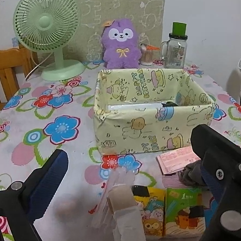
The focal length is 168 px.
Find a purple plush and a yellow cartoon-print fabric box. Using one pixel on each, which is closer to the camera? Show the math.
Purple plush: pixel (121, 44), depth ≈ 56.9 cm
Yellow cartoon-print fabric box: pixel (147, 128), depth ≈ 24.8 cm
Depths: 24.8 < 56.9
Closer: yellow cartoon-print fabric box
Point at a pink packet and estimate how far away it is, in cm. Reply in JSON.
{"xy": [176, 158], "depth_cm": 26.3}
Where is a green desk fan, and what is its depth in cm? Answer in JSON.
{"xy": [47, 28], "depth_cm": 39.7}
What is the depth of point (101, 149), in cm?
26.8
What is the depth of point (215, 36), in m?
0.71
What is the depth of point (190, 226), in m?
0.16
